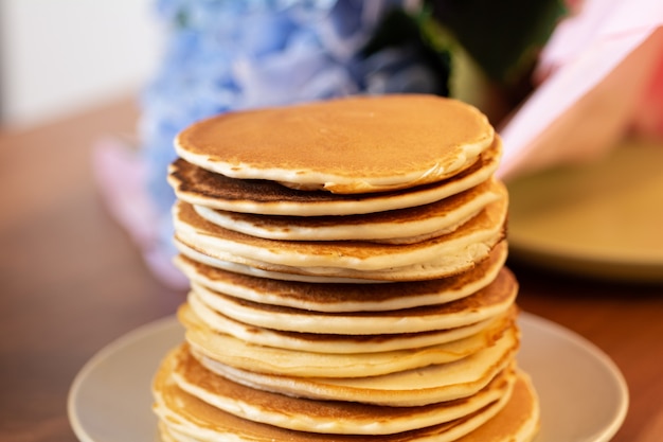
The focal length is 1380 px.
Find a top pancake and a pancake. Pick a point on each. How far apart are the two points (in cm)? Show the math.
Top pancake: pixel (343, 142), depth: about 50.4 cm
Pancake: pixel (323, 409), depth: about 49.1 cm
Offset across the image: about 9.6 cm
Depth offset = 50.4 - 49.1 = 1.3 cm
Distance = sqrt(offset across the image^2 + depth offset^2) = sqrt(9.6^2 + 1.3^2) = 9.7 cm
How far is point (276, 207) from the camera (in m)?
0.469
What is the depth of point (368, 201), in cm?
46.6
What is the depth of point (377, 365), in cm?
48.7
